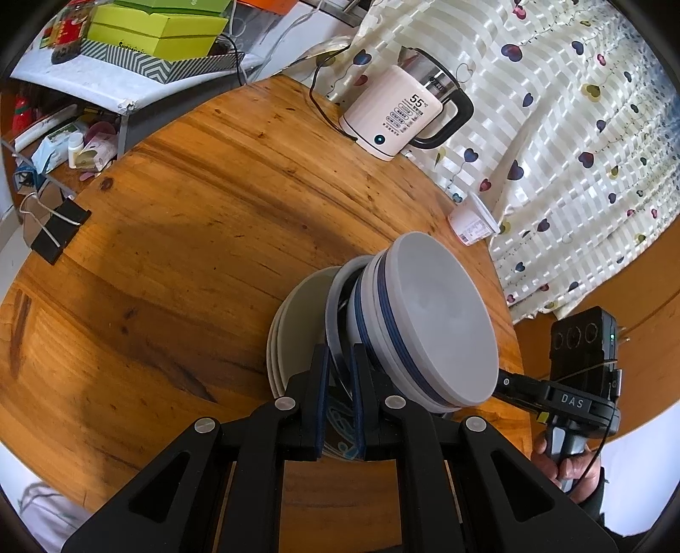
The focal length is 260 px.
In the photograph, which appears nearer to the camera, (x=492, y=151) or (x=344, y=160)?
(x=344, y=160)

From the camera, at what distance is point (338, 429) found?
13.8 centimetres

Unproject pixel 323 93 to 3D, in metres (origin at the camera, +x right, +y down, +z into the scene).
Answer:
(-0.037, -0.484, 0.532)

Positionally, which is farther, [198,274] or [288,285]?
[288,285]

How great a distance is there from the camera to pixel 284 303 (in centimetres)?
16.3

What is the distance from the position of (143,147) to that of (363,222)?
26.6cm

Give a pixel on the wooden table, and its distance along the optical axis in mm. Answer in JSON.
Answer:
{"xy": [191, 238], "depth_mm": 171}

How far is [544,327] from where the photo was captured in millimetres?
929

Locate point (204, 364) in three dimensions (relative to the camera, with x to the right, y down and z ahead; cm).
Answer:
(-8.2, 4.8, 14.0)

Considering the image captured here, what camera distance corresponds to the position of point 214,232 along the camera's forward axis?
7.32 inches

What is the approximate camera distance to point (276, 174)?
263mm

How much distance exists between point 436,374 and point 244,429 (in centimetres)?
8.1

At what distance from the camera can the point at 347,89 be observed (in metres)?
0.515

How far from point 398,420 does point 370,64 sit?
688mm

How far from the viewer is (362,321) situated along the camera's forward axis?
121 mm

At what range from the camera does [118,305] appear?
0.119 meters

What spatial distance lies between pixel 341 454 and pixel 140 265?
0.570 ft

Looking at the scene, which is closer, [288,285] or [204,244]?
[204,244]
